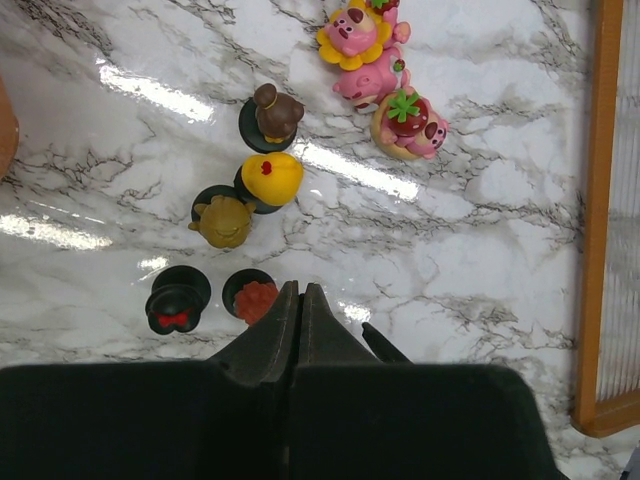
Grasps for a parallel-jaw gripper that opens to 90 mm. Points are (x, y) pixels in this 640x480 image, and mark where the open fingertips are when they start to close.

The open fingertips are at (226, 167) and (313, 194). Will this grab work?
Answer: Yes

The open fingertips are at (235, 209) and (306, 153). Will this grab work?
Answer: No

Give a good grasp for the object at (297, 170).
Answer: [[232, 185], [311, 168]]

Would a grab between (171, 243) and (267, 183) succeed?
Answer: No

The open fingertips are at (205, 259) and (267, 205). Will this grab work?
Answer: No

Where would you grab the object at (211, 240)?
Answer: [[184, 225], [260, 212]]

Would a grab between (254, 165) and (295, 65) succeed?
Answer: No

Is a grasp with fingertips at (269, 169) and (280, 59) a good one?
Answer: No

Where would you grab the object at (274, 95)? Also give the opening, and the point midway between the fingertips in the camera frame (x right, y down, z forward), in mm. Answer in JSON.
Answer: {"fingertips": [[223, 130], [324, 101]], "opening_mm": 78, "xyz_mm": [-35, -95, 288]}

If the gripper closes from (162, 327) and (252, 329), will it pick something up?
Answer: No

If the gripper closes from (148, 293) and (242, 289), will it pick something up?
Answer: No

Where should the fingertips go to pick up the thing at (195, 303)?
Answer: [[169, 337], [179, 266]]

